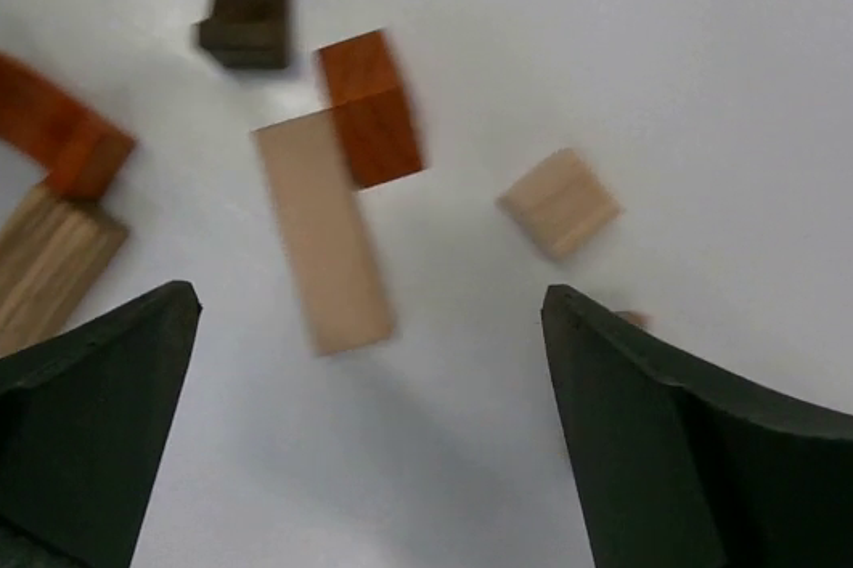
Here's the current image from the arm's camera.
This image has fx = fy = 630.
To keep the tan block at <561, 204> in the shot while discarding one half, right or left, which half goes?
Left
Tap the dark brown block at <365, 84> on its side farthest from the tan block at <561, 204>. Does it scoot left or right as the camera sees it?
Right
